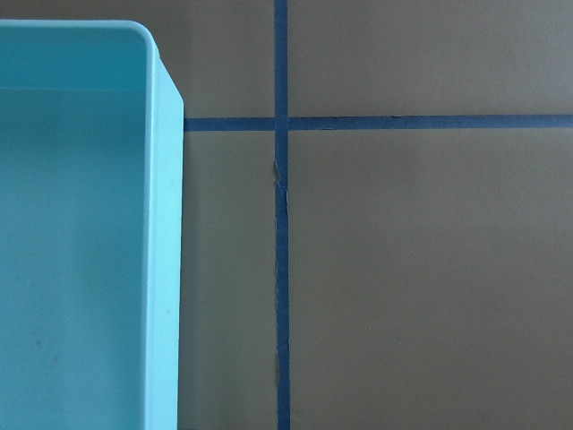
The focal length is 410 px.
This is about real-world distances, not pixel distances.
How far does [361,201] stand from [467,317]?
0.12m

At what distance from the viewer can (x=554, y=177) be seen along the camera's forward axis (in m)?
0.33

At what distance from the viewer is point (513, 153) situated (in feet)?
1.08

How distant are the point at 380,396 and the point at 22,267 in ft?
0.98

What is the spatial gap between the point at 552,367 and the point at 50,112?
1.462 ft

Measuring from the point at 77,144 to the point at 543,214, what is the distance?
1.218ft

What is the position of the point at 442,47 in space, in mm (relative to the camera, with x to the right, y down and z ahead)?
(123, -131, 327)

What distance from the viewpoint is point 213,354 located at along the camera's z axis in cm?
32.7

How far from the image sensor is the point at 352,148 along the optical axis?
32.7 cm

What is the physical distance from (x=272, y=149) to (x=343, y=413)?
217mm

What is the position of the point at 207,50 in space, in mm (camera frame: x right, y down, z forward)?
(-63, -128, 325)

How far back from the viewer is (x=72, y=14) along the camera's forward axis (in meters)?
0.33

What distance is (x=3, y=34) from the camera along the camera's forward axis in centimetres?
23.4

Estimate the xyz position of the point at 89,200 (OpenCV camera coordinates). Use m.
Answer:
(-0.155, -0.010, 0.323)

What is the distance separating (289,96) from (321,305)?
16.7 cm

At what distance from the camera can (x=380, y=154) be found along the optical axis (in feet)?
1.07

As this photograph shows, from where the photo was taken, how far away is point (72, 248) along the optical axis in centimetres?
32.3

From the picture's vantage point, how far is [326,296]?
12.91 inches
